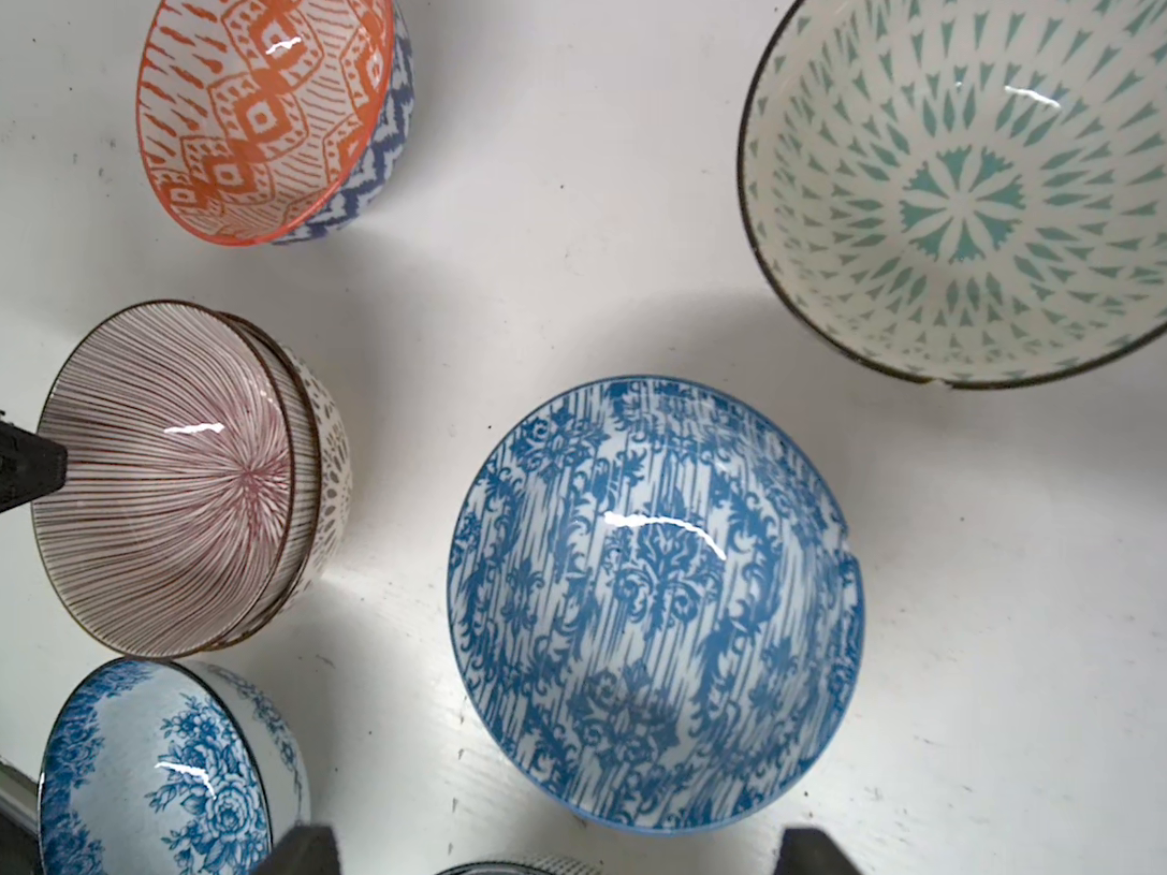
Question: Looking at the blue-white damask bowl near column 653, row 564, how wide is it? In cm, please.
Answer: 11.7 cm

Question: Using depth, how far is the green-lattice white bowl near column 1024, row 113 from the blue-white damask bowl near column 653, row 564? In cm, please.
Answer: 16.9 cm

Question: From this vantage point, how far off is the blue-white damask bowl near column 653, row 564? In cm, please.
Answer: 24.6 cm

